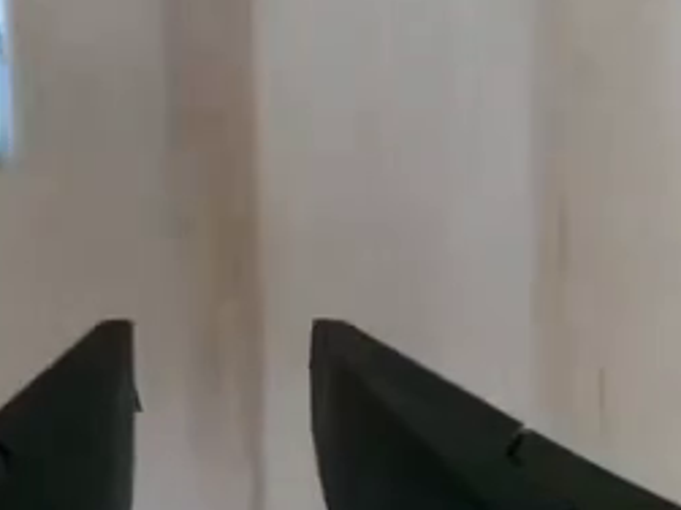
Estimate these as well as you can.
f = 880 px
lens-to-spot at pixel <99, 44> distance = 127 mm
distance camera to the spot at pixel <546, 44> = 152 mm
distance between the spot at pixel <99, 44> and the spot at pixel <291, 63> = 30 mm
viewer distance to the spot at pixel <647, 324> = 165 mm
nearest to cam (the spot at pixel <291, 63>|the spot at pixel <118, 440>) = The spot at pixel <118, 440>
